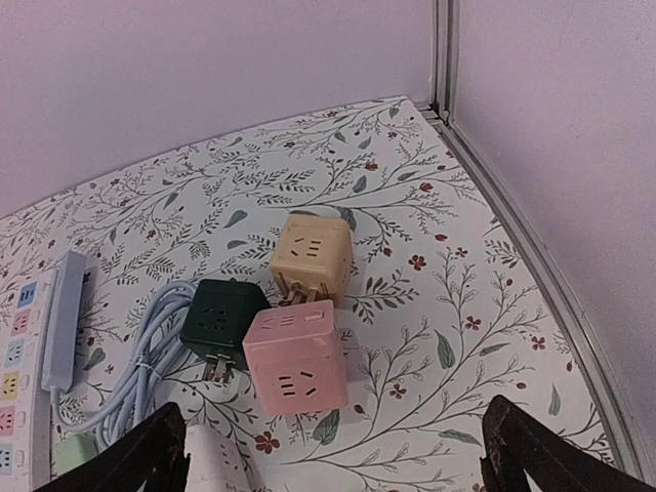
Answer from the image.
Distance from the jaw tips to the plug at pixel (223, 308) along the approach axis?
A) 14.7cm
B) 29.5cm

A

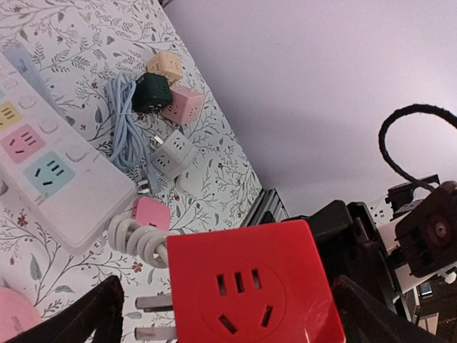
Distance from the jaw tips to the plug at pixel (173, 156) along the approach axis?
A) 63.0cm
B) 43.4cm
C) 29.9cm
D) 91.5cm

C

